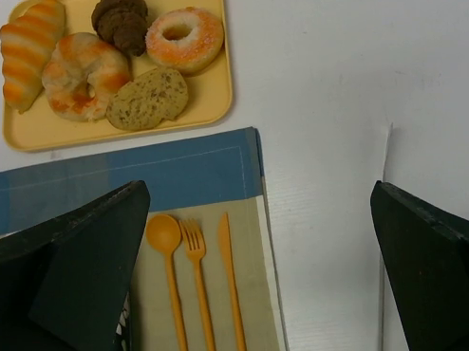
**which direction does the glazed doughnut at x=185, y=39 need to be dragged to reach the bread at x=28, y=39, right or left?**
left

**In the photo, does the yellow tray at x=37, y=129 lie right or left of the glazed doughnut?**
left

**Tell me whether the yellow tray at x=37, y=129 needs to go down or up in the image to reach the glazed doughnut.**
up

